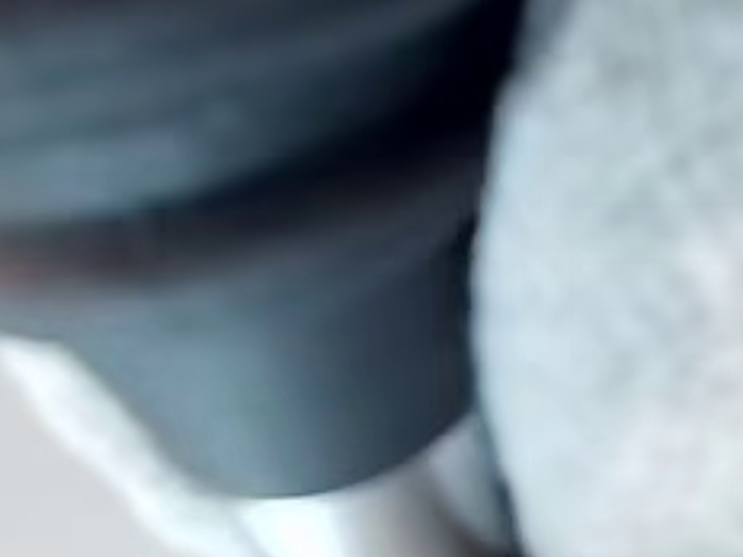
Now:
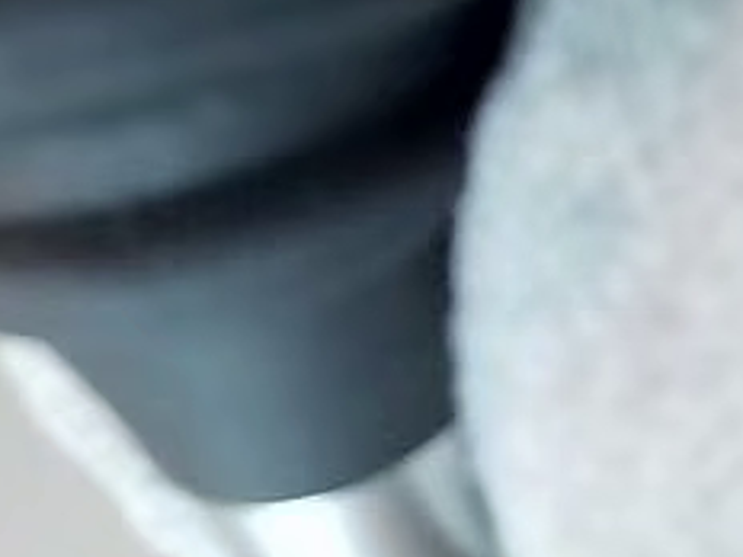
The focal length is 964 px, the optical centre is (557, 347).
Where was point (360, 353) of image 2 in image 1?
on the gripper
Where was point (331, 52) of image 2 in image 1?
on the gripper
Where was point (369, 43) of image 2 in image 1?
on the gripper
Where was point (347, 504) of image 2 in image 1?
moved
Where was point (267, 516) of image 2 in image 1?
on the gripper
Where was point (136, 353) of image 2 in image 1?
on the gripper
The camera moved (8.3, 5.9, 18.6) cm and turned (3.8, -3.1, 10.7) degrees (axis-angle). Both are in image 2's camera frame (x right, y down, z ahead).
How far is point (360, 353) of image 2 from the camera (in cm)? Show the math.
Same point in image 1: it moves with the camera, so can't triangulate
Estimated depth: about 6.4 cm
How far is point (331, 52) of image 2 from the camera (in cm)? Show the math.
Same point in image 1: it moves with the camera, so can't triangulate
Estimated depth: about 5.4 cm
